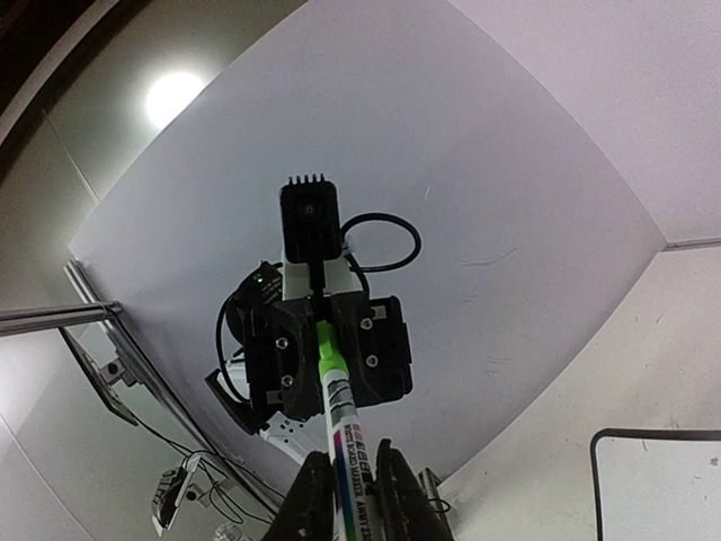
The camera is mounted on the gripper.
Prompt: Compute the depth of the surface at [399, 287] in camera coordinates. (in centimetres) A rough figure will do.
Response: 74 cm

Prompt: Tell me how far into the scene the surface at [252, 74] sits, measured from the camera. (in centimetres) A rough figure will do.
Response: 75 cm

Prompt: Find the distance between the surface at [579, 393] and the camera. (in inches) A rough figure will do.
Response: 23 in

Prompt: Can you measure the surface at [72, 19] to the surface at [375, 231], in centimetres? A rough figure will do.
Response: 164 cm

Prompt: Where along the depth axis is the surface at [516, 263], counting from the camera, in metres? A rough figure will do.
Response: 0.73 m

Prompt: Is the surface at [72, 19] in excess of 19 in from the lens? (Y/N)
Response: Y

